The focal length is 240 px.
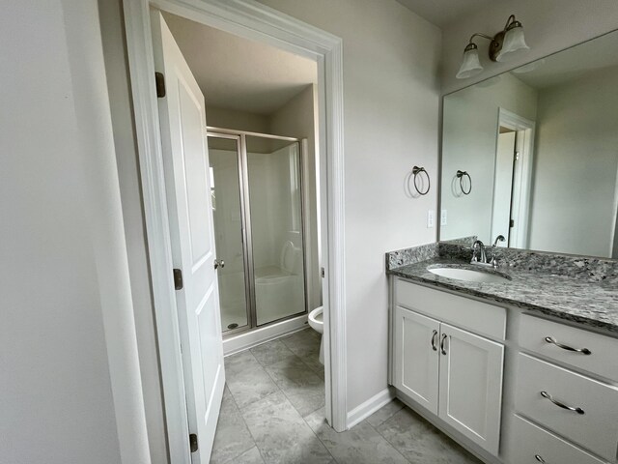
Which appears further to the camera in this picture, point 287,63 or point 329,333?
point 287,63

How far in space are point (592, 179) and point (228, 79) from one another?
267 centimetres

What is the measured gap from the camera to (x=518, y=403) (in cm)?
103

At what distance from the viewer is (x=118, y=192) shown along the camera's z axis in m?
0.76

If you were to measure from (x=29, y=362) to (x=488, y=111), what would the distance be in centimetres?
232

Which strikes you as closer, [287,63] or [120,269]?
[120,269]

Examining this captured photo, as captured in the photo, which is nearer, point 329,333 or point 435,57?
point 329,333

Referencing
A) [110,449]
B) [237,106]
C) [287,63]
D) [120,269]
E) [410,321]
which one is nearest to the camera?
[110,449]

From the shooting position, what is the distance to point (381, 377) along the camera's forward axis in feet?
5.21

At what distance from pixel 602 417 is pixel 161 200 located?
172cm

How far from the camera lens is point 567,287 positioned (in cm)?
113

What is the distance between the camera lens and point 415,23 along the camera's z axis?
4.99 ft

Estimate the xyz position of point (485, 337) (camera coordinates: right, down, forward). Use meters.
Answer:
(0.81, 0.49, 1.11)

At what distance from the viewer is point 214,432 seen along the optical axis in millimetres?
1369

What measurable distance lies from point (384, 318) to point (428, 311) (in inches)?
12.3

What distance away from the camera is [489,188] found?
5.59ft

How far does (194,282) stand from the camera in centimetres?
114

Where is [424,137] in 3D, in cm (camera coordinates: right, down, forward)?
(79, -64, 165)

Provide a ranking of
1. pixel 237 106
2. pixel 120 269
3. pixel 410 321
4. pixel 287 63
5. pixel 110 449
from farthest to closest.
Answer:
1. pixel 237 106
2. pixel 287 63
3. pixel 410 321
4. pixel 120 269
5. pixel 110 449

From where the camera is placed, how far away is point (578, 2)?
1.16 metres

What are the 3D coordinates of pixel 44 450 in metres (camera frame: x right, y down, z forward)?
(-0.47, 0.39, 0.43)

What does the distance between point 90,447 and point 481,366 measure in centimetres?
143

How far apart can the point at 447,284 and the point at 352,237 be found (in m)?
0.53
